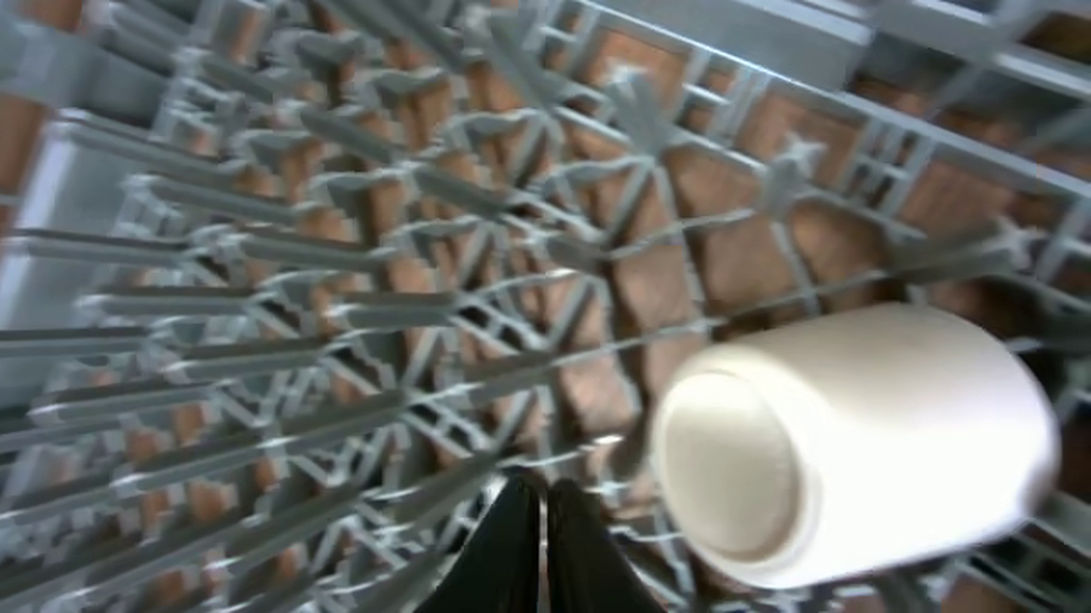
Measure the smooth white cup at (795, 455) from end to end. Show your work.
Real size ≈ 9.8 cm
Edges: (660, 486), (1046, 398)
Size in the image = √((1046 - 660)² + (486 - 398)²) = 396 px
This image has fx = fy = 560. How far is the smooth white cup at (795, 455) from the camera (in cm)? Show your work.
Distance = focal length · real size / size in the image = 560 · 9.8 / 396 = 13.9 cm
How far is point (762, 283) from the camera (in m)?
0.229
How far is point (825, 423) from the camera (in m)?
0.128
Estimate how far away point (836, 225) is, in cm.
22.0
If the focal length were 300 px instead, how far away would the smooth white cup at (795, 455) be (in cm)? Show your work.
Distance = focal length · real size / size in the image = 300 · 9.8 / 396 = 7.4 cm
